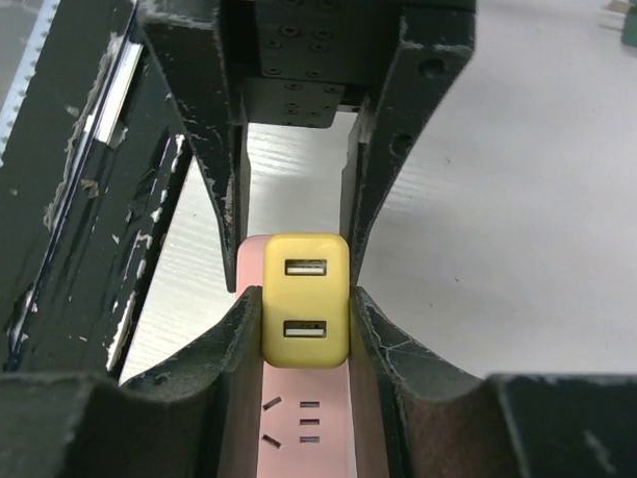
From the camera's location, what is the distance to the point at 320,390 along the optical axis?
162 millimetres

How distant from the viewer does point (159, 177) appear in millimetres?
276

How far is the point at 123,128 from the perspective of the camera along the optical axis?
0.283 m

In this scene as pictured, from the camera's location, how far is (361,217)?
17.2 cm

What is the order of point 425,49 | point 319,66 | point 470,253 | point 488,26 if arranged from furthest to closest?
point 488,26 > point 470,253 > point 319,66 > point 425,49

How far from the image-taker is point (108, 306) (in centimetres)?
26.5

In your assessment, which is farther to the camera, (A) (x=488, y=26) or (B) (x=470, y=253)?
(A) (x=488, y=26)

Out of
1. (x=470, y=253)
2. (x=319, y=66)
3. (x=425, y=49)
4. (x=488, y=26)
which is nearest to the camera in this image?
(x=425, y=49)

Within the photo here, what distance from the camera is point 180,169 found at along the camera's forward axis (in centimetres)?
27.7

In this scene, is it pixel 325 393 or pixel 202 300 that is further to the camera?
pixel 202 300

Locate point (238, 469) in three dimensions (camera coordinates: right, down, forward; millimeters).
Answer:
(-15, 44, 85)

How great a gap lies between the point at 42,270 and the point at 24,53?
0.482 ft

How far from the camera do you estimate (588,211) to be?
257mm

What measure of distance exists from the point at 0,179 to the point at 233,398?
11.10 inches

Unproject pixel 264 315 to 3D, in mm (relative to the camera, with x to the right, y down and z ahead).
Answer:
(-15, 22, 128)

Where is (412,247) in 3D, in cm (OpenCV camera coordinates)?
(5.4, 0.5, 26.0)

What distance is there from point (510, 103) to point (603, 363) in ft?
0.512

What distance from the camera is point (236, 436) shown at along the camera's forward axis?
83 mm

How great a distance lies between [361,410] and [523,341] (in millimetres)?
183

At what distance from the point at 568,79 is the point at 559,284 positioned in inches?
4.86

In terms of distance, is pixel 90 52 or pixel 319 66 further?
pixel 90 52

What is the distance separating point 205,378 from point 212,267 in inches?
7.73

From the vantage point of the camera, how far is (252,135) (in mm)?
278
